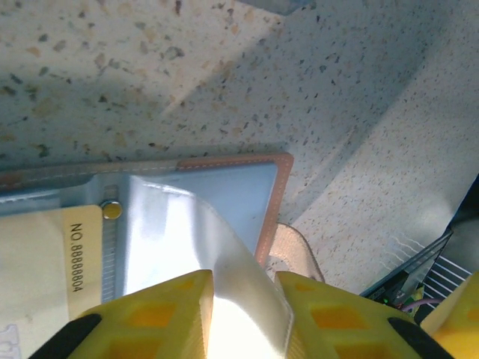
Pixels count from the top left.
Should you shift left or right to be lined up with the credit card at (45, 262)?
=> Left.
